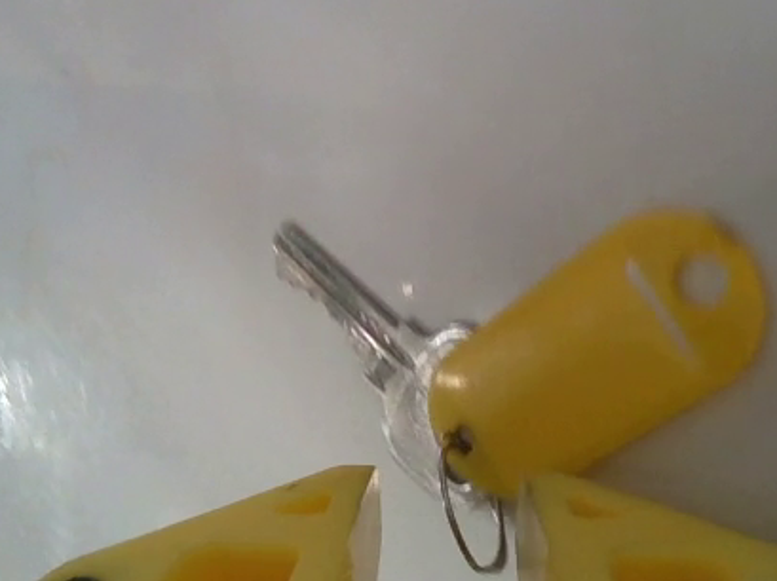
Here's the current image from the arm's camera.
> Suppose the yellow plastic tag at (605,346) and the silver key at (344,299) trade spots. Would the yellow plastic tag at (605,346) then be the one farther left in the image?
yes
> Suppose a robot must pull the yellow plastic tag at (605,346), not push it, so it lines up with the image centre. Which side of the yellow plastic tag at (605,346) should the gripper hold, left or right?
left
